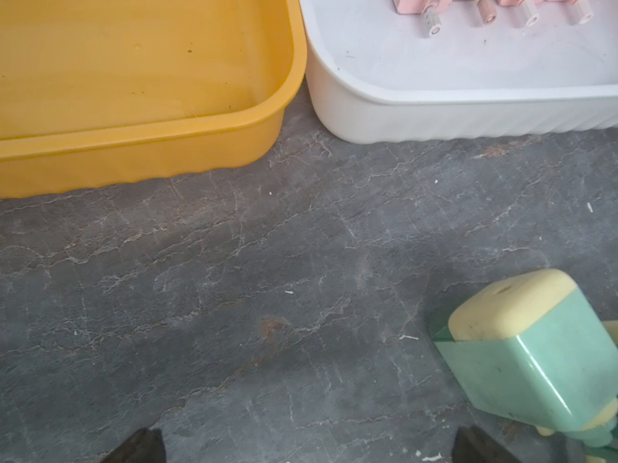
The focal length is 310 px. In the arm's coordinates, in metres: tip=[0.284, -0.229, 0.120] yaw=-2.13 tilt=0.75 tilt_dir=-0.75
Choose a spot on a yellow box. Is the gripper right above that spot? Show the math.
Yellow box: pixel (34, 86)
Going straight down, the gripper lands at: (276, 394)
Error right in the image ≈ -0.178 m
Error up in the image ≈ 0.200 m
Image right, in the arm's axes = (cos(yaw), sin(yaw)) = (cos(-2.13), sin(-2.13)) = (-0.531, -0.848)
Image up, in the arm's axes = (-sin(yaw), cos(yaw)) = (0.848, -0.531)
Move = error right · image right + error up · image up = -0.178 · (-0.531, -0.848) + 0.200 · (0.848, -0.531) = (0.264, 0.045) m
New position = tip + move = (0.284, -0.229) + (0.264, 0.045) = (0.548, -0.184) m
Length of the move = √(0.264² + 0.045²) = 0.268 m
Lined up (within 0.02 m)? 0.268 ≥ 0.02, so no
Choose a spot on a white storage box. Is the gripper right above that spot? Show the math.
White storage box: pixel (501, 78)
Going straight down, the gripper lands at: (276, 394)
Error right in the image ≈ 0.204 m
Error up in the image ≈ 0.254 m
Image right, in the arm's axes = (cos(yaw), sin(yaw)) = (cos(-2.13), sin(-2.13)) = (-0.531, -0.848)
Image up, in the arm's axes = (-sin(yaw), cos(yaw)) = (0.848, -0.531)
Move = error right · image right + error up · image up = 0.204 · (-0.531, -0.848) + 0.254 · (0.848, -0.531) = (0.107, -0.308) m
New position = tip + move = (0.284, -0.229) + (0.107, -0.308) = (0.391, -0.537) m
Length of the move = √(0.107² + (-0.308)²) = 0.326 m
Lined up (within 0.02 m)? 0.326 ≥ 0.02, so no
